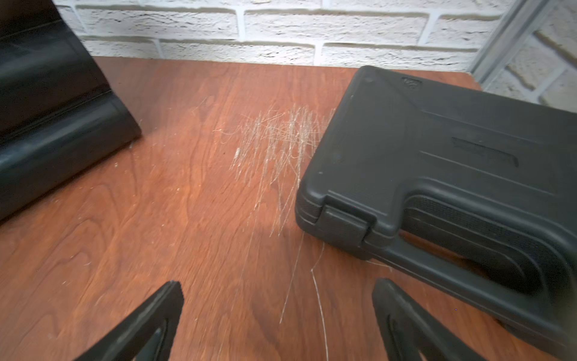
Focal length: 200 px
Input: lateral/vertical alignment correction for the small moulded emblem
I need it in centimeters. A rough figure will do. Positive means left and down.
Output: (-13, -8)
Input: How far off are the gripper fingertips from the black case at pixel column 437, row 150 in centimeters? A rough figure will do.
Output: 15
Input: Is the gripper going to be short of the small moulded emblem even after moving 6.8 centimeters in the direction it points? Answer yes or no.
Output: yes
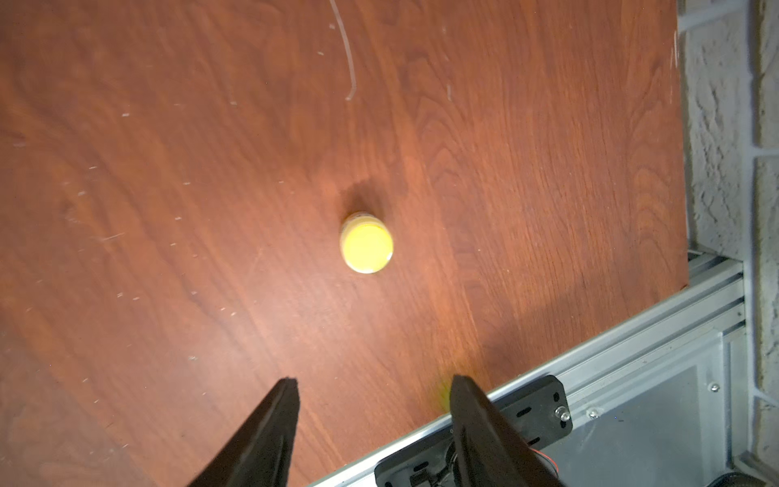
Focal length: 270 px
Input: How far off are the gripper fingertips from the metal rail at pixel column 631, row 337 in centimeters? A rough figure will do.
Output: 32
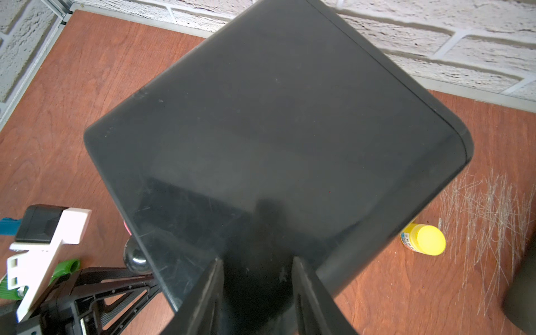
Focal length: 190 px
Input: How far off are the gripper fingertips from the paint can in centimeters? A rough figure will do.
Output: 25
